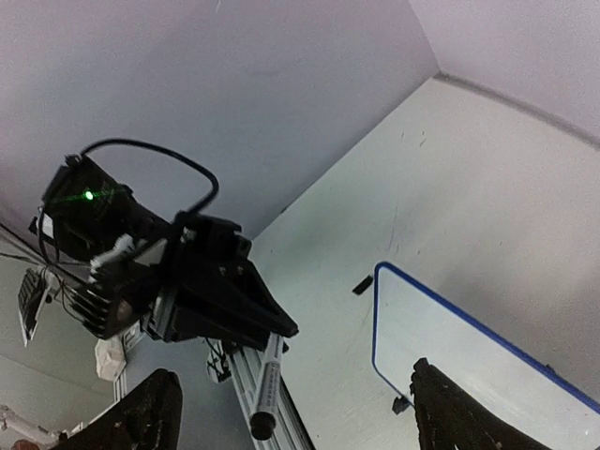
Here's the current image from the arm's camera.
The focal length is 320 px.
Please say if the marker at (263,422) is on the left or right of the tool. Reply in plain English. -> Relative to my fingers, the marker at (263,422) is on my left.
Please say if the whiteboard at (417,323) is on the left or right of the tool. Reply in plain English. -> Relative to my fingers, the whiteboard at (417,323) is on my right.
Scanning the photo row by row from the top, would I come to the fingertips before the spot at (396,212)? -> No.
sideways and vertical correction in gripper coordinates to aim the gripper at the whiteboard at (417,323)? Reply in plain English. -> The in-plane displacement from the gripper axis to the whiteboard at (417,323) amounts to 129 mm right and 145 mm down.
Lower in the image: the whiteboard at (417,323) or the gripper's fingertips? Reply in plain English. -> In the image, the gripper's fingertips appear lower than the whiteboard at (417,323).
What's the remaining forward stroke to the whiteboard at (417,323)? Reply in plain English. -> Counting only the direction the gripper points, the whiteboard at (417,323) is ahead of the jaw tips by 173 mm.
